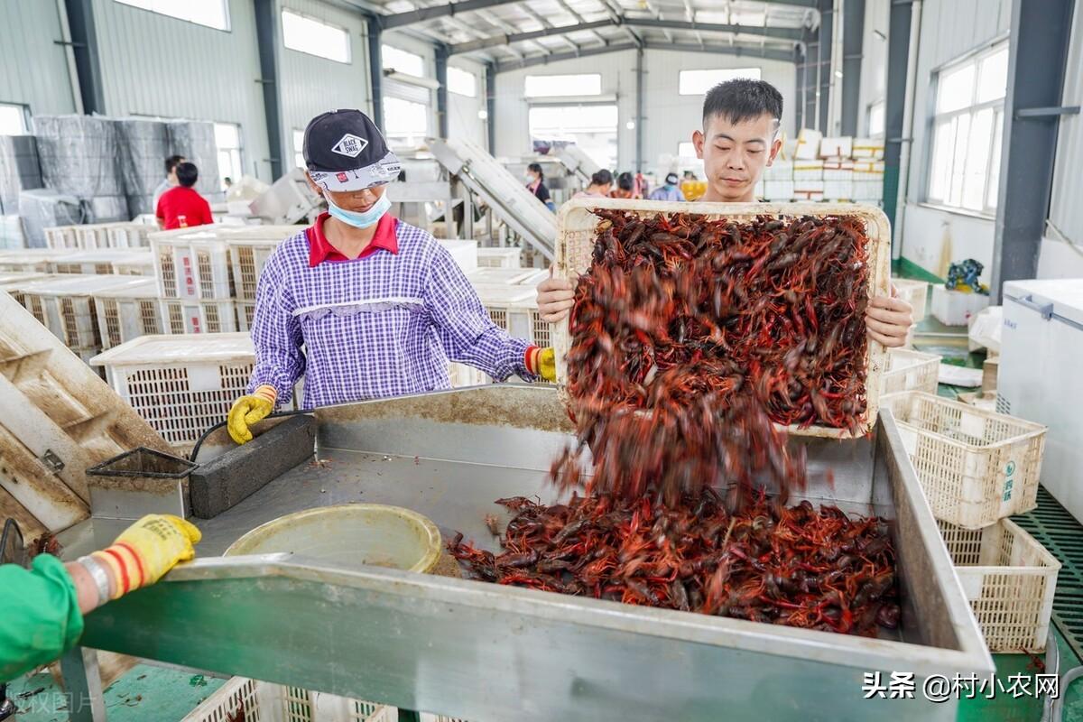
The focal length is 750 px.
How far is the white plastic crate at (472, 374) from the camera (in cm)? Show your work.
Opposite edges: (451, 383), (491, 379)
True span ≈ 25.9 cm
Span in pixels = √((491 − 451)² + (383 − 379)²) = 40 px
Distance from the camera = focal length × true span ÷ span in pixels = 750 × 25.9 ÷ 40 = 485.6 cm
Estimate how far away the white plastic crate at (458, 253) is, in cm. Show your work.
Opposite edges: (438, 241), (476, 241)
True span ≈ 30.9 cm
Span in pixels = 476 − 438 = 38 px
Distance from the camera = focal length × true span ÷ span in pixels = 750 × 30.9 ÷ 38 = 609.9 cm
